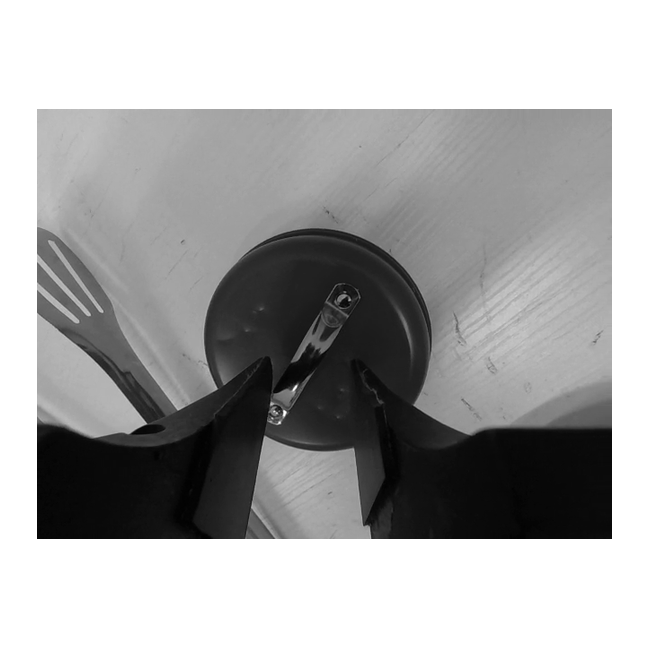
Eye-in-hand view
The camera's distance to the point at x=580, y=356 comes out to 16 centimetres.
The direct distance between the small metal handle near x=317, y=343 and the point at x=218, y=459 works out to 8 centimetres.
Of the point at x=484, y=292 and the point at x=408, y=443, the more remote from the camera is the point at x=484, y=292.
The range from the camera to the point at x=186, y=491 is 6 centimetres.
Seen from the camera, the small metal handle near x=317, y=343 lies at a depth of 15 centimetres.
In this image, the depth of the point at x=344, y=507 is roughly 21 centimetres.
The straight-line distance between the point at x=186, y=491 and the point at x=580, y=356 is 17 centimetres.
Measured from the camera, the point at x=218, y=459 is 8 centimetres away.
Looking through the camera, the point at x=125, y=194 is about 17 centimetres away.
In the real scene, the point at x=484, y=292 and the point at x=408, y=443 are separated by 12 centimetres, point to point.
